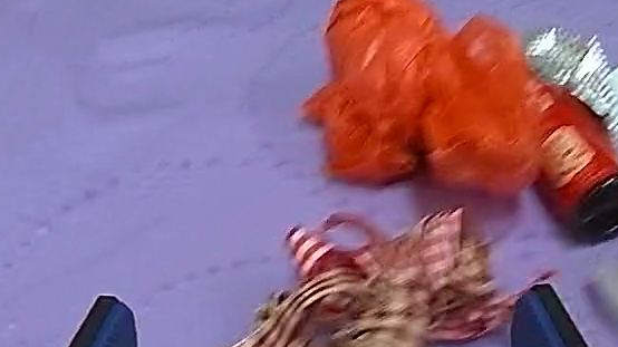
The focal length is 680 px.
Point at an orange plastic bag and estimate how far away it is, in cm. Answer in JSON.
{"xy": [482, 142], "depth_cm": 17.0}
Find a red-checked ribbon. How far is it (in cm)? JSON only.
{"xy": [365, 308], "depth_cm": 14.4}
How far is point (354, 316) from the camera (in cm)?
14.6
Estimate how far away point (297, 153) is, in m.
0.22
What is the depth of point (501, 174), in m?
0.17
